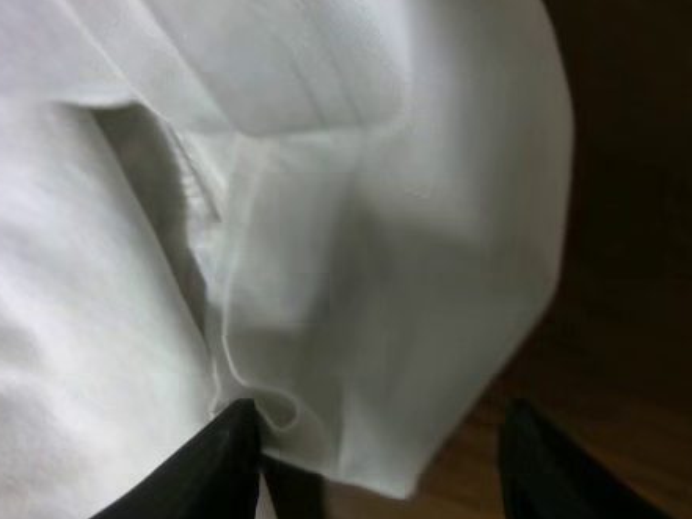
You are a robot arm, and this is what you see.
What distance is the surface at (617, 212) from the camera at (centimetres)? Roughly 12.2 cm from the viewpoint.
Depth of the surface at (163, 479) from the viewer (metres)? 0.066 m, roughly.
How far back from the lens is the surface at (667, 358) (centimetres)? 12.6 cm from the camera.
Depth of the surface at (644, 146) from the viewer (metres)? The surface at (644, 146) sits about 0.121 m away.
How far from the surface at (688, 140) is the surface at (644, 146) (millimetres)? Best guess: 12 mm.
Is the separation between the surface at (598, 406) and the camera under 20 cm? Yes.
